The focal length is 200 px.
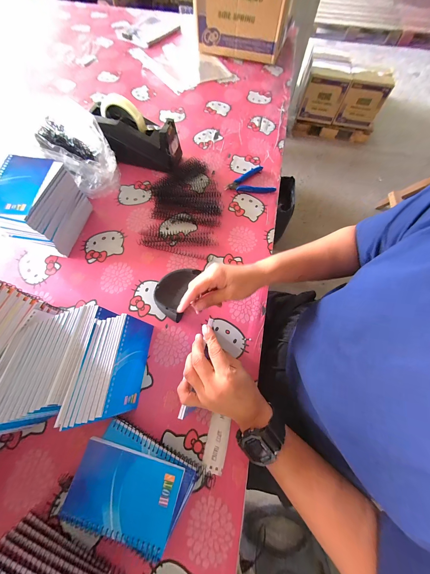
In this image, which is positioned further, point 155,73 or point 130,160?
point 155,73

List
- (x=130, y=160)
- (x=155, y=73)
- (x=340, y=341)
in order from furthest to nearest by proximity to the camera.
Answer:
(x=155, y=73)
(x=130, y=160)
(x=340, y=341)

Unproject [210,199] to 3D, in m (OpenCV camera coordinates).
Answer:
(-0.010, -0.207, 0.483)

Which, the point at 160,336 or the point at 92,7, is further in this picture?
the point at 92,7

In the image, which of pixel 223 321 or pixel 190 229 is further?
pixel 190 229

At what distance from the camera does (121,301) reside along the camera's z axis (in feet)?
1.276

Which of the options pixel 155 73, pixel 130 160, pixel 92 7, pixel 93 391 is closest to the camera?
pixel 93 391

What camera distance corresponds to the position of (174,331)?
0.371m

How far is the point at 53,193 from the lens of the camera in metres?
0.369

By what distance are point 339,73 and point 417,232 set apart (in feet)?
7.077

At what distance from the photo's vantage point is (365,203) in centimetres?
161.9

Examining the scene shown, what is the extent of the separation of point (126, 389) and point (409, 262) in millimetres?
381

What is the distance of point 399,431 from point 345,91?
88.85 inches

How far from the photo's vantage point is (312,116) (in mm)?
1713

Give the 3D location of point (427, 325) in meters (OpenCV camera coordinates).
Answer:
(0.177, 0.032, 0.170)

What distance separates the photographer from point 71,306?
1.253 ft

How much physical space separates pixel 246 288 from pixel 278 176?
381mm

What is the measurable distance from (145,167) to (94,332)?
437 millimetres

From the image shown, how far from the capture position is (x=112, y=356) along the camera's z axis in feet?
0.909

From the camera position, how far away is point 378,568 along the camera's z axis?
19.7cm

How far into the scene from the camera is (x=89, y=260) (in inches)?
16.58

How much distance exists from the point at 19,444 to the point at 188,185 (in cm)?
56.3

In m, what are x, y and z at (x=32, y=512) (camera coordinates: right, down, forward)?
(-0.241, 0.297, 0.269)
